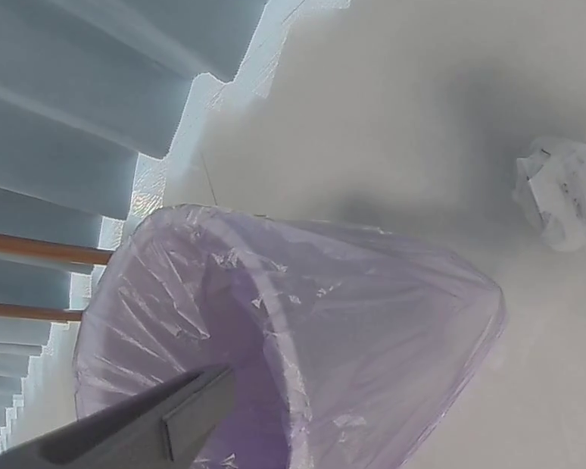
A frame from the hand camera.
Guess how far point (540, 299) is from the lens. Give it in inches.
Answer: about 12.0 inches
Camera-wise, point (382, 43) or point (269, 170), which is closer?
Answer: point (382, 43)
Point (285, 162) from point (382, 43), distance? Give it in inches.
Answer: about 8.4 inches
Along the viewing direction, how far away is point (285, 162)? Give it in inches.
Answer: about 22.1 inches
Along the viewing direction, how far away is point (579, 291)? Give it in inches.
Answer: about 11.1 inches
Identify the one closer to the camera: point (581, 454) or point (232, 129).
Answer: point (581, 454)
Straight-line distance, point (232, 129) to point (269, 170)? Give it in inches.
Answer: about 5.4 inches
